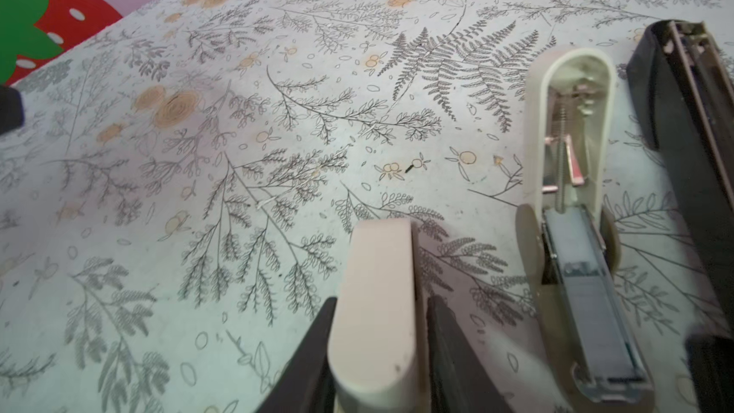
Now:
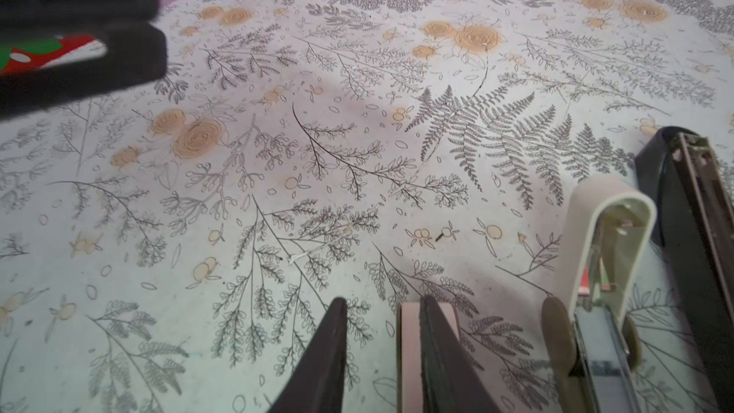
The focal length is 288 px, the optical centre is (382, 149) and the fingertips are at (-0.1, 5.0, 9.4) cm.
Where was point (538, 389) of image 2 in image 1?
[512, 304]
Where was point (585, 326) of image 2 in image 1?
[556, 228]
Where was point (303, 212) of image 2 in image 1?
[272, 161]
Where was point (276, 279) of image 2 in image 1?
[243, 224]
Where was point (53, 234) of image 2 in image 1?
[42, 206]
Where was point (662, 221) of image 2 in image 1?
[656, 123]
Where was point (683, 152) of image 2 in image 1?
[675, 43]
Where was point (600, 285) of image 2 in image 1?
[571, 181]
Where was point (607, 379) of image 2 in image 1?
[582, 279]
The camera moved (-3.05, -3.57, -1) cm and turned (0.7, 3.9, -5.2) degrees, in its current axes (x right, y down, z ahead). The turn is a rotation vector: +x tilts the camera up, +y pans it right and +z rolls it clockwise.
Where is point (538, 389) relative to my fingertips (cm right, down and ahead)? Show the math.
In image 1: (512, 304)
Lens distortion: small
Corrected for the turn = (512, 304) rotated by (-0.7, -3.9, 5.2) degrees = (476, 315)
Shift in y = 315 - 389 = -74 px
Pixels from centre = 315 - 149 = 166 px
Depth = (focal length * move down - pixels from centre * move ahead) / shift = (288 * (-3.57) - 166 * (-1)) / (-74) = (-1028.16 - (-166)) / (-74) = -862.16 / (-74) = 11.7 cm
Right of the camera ~ 6.4 cm
Down from the camera ~ 9.2 cm
From the fingertips = (right, down, depth) - fingertips = (6.4, 9.2, 11.7) - (-0.1, 5.0, 9.4) = (6.5, 4.2, 2.3) cm
Would closing now pinch that exact spot? no
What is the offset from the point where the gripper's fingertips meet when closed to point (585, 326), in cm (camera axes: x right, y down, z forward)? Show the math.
In image 1: (556, 228)
Lens distortion: small
Corrected for the turn = (556, 228) rotated by (-0.7, -3.9, 5.2) degrees = (523, 243)
Shift in y = 243 - 326 = -83 px
Pixels from centre = 243 - 149 = 94 px
Depth = (focal length * move down - pixels from centre * move ahead) / shift = (288 * (-3.57) - 94 * (-1)) / (-83) = (-1028.16 - (-94)) / (-83) = -934.16 / (-83) = 11.3 cm
Right of the camera ~ 8.0 cm
Down from the camera ~ 6.6 cm
From the fingertips = (right, down, depth) - fingertips = (8.0, 6.6, 11.3) - (-0.1, 5.0, 9.4) = (8.1, 1.6, 1.9) cm
Would closing now pinch that exact spot? no
